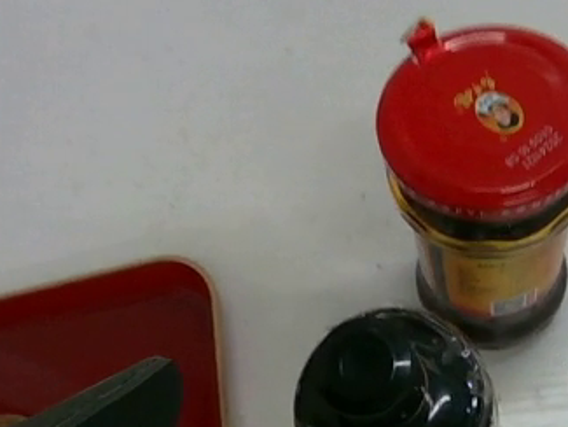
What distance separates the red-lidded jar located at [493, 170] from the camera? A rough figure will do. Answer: 19 cm
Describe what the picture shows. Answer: A red-lidded jar with a dark and yellowish label stands on a white surface, with a shiny black rounded object in front of it and part of a red tray at the lower left.
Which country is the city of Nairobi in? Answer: Kenya
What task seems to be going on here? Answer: The gripper may be about to pick up or move one of the items on the table, though it isn't holding anything that can be clearly seen.
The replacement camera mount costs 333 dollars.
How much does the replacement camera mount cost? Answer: 333 dollars
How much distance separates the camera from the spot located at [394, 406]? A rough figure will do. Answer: 16 cm
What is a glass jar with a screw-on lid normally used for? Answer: It is used to store food such as sauces and keep it sealed.
